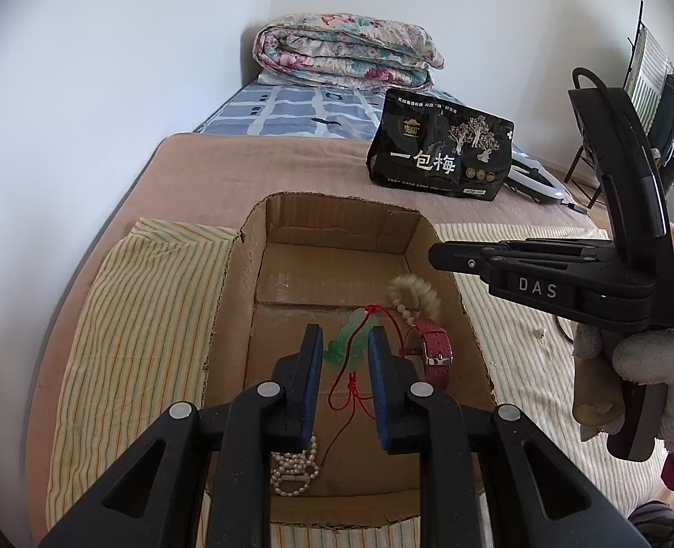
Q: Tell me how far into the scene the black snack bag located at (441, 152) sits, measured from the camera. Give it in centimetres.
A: 39.7cm
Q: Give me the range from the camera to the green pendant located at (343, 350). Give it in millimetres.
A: 148mm
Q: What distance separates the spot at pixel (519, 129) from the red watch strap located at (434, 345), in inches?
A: 81.1in
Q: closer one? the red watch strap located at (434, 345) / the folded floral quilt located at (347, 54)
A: the red watch strap
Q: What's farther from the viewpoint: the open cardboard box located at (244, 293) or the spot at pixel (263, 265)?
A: the spot at pixel (263, 265)
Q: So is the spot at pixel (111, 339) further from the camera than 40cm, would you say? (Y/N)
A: N
